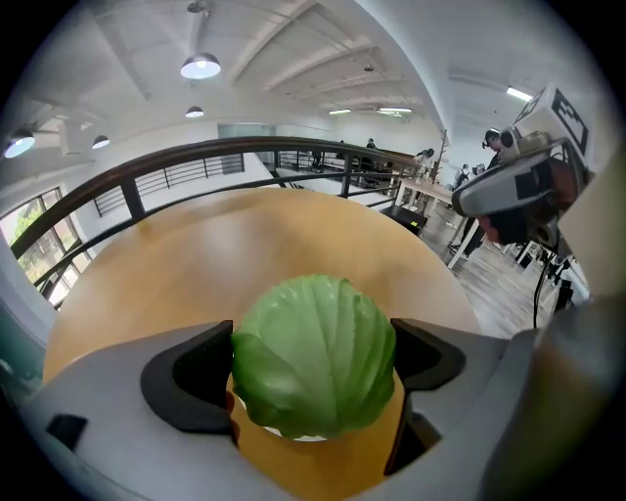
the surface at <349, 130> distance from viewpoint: 5502mm
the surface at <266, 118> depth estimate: 4683mm
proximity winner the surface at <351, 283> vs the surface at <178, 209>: the surface at <351, 283>
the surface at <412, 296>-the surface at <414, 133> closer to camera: the surface at <412, 296>
